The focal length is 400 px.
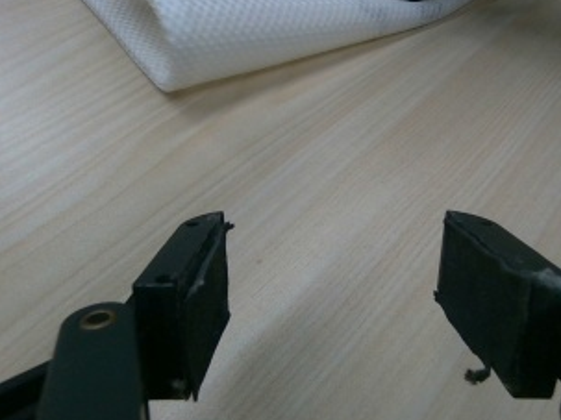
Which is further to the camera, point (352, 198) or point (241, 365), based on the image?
point (352, 198)

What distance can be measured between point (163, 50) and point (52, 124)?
0.211 feet

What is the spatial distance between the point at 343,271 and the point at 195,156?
0.086 metres

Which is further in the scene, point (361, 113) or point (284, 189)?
point (361, 113)

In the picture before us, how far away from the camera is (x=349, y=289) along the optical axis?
0.500 feet

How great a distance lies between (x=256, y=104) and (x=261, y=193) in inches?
2.21

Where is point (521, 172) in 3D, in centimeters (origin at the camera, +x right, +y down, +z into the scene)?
(11.6, -1.8, 18.6)

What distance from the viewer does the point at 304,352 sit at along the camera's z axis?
13.9cm

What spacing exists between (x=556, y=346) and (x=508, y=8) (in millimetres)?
282

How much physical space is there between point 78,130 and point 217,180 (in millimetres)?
74

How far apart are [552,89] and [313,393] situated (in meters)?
0.214

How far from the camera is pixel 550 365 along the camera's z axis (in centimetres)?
6.8

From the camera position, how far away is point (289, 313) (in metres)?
0.147

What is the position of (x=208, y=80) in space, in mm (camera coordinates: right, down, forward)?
(-37, -68, 212)

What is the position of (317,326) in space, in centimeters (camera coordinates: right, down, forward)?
(1.3, 4.2, 14.5)

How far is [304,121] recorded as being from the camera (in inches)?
7.94

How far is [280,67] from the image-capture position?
0.740 feet

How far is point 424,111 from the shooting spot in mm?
208

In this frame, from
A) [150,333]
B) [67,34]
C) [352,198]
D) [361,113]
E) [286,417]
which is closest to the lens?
[150,333]

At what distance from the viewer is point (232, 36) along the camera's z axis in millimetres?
205

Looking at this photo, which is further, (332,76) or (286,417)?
(332,76)

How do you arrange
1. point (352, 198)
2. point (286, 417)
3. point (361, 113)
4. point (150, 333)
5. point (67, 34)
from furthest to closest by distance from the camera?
1. point (67, 34)
2. point (361, 113)
3. point (352, 198)
4. point (286, 417)
5. point (150, 333)

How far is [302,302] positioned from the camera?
15.0 centimetres
